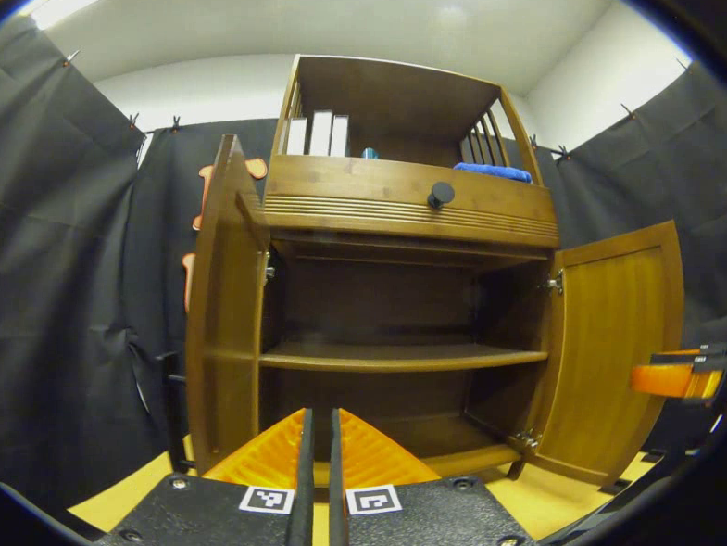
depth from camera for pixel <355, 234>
46.7 cm
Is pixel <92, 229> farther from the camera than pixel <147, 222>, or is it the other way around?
Pixel <147, 222>
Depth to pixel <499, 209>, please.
49.4 cm
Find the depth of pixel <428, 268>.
82.8 cm
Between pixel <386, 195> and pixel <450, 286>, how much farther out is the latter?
36.2 cm
